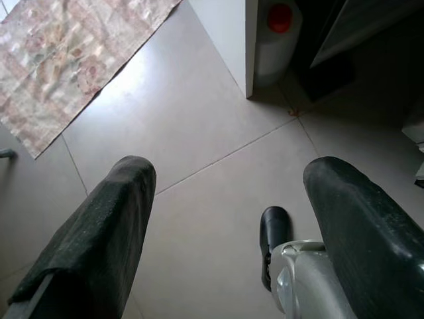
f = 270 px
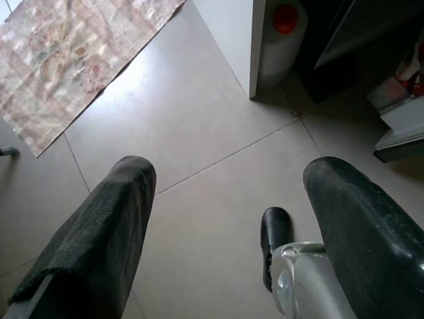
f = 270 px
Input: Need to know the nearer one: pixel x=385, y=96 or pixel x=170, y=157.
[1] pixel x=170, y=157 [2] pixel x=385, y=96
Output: 2
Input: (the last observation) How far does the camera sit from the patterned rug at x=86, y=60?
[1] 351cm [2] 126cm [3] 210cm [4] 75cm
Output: 4
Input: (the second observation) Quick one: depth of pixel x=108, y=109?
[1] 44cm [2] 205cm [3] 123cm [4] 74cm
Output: 4
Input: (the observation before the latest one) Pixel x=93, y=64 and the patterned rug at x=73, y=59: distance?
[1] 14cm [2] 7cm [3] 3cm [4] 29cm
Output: 2
